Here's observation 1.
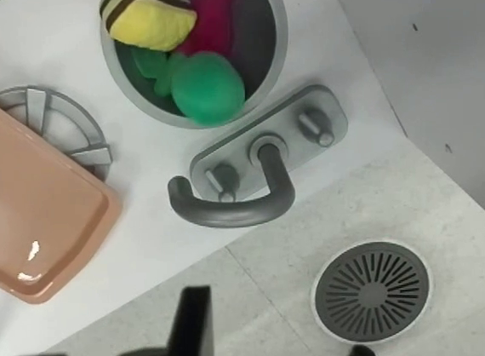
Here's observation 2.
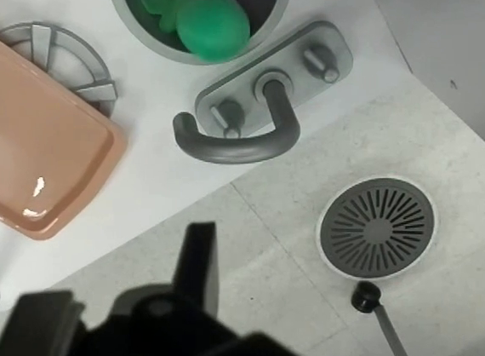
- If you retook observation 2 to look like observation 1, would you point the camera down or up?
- up
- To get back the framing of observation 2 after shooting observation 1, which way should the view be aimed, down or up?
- down
